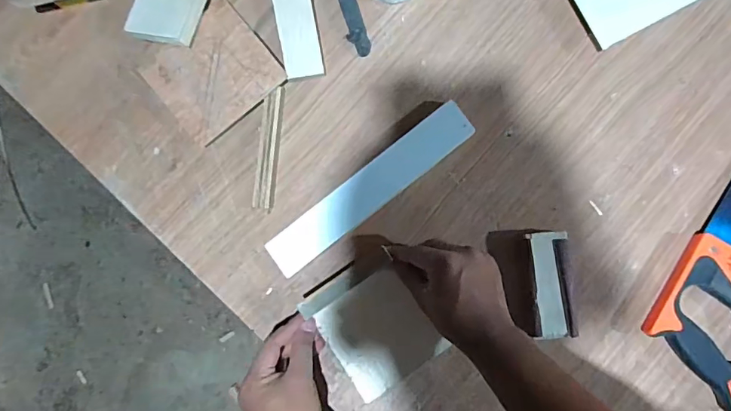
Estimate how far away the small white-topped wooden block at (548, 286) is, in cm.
48.9
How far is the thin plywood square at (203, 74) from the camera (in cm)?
52.5
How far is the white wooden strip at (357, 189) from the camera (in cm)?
51.5
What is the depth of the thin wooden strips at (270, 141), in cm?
52.4
